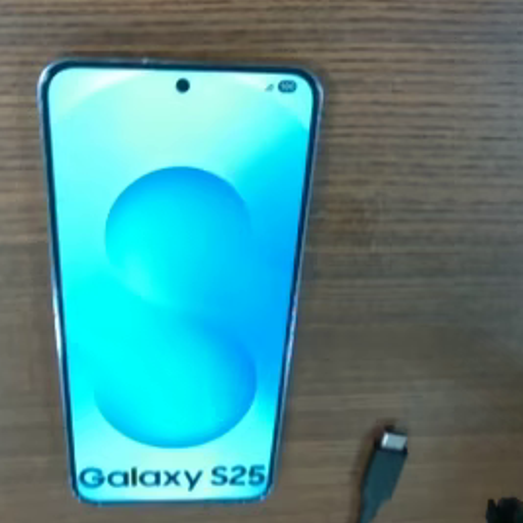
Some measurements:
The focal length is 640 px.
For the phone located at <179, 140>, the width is 6.9 centimeters.
